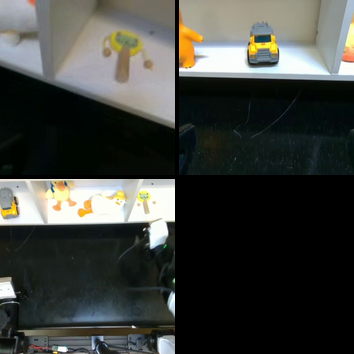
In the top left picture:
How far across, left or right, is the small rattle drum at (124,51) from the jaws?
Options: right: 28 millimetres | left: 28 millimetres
right: 28 millimetres
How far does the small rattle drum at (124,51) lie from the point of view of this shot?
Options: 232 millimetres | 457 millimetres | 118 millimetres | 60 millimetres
232 millimetres
